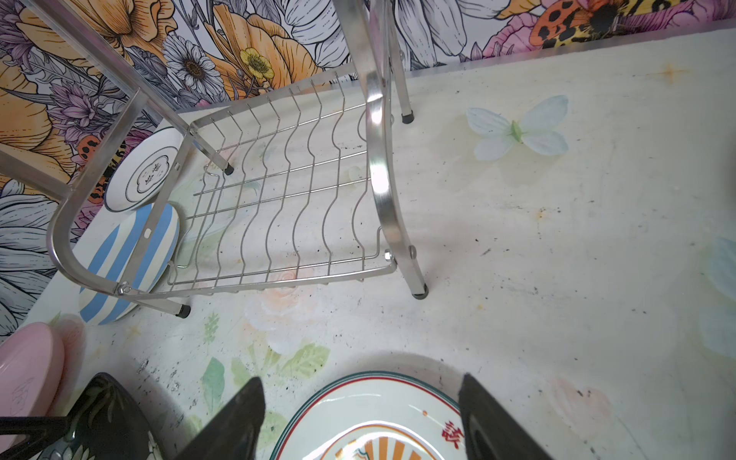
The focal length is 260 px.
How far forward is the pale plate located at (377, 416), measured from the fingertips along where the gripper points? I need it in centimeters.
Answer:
7.3cm
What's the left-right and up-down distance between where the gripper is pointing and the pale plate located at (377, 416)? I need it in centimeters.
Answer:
1.2cm to the right, 13.8cm down
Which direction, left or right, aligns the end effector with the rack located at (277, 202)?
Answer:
left
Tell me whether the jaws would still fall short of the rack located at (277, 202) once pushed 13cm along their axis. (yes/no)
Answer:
yes
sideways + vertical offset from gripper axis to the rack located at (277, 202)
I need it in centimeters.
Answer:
12.4cm to the left, 3.2cm down
